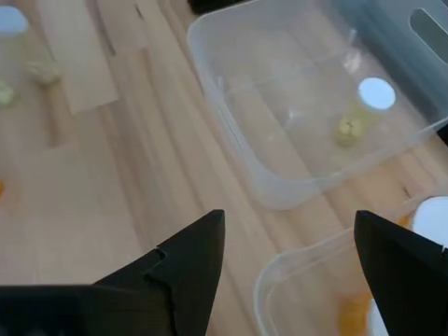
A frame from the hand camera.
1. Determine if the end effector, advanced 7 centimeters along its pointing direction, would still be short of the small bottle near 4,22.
yes
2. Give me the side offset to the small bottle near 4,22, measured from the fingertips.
Roughly 20.0 centimeters to the left for the small bottle near 4,22.
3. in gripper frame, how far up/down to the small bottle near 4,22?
For the arm to point straight at the small bottle near 4,22, its up/down shift in the end effector's frame is 7.9 centimeters up.
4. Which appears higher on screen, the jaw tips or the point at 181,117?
In the photo, the point at 181,117 appears higher than the jaw tips.
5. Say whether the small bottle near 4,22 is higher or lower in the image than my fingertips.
In the image, the small bottle near 4,22 appears higher than the fingertips.
